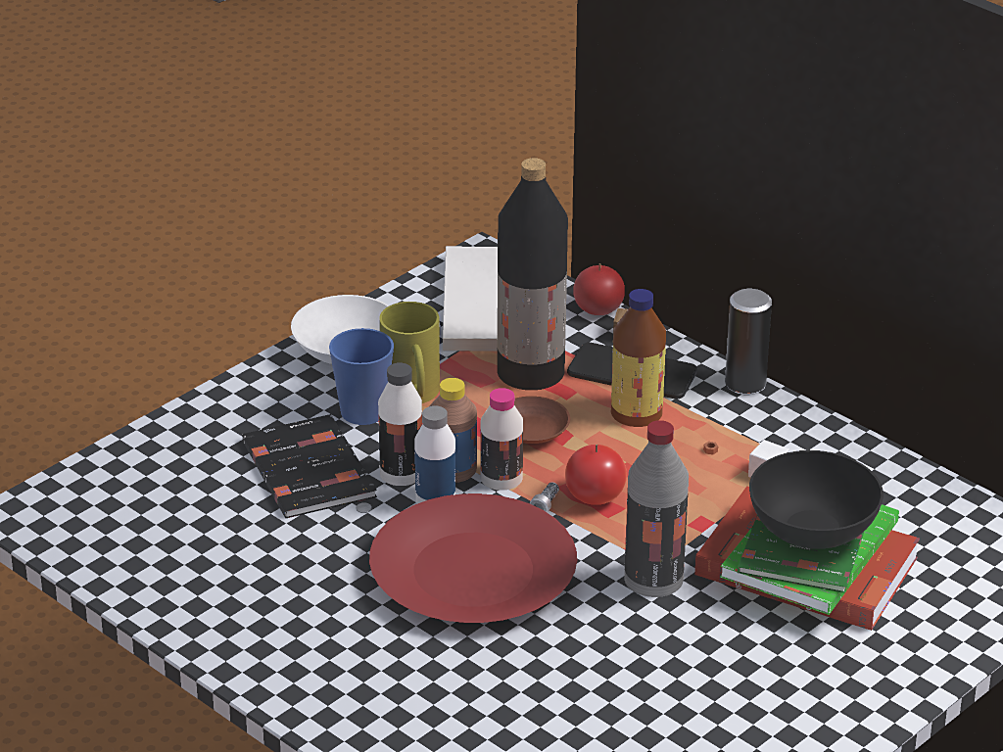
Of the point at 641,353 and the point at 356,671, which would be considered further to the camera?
the point at 641,353

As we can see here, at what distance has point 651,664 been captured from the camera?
3236mm

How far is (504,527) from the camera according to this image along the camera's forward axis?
3429mm

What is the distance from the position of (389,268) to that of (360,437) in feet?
5.758

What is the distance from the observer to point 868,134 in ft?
12.084

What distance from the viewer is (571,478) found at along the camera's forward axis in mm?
3451

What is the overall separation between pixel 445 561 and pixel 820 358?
0.778 metres

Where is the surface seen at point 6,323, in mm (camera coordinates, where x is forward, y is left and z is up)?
(5167, 895, 95)

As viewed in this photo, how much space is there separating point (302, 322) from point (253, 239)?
1.678 m

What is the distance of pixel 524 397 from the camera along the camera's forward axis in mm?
3630

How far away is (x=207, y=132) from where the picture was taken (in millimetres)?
5739

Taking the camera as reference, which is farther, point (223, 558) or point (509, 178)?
point (509, 178)

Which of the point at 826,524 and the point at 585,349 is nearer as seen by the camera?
the point at 826,524

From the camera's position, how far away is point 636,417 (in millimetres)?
3605

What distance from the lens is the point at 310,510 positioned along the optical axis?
3.464 m

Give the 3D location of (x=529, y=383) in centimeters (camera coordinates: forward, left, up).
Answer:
(367.2, -3.6, -0.9)

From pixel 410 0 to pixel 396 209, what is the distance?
34.25 inches
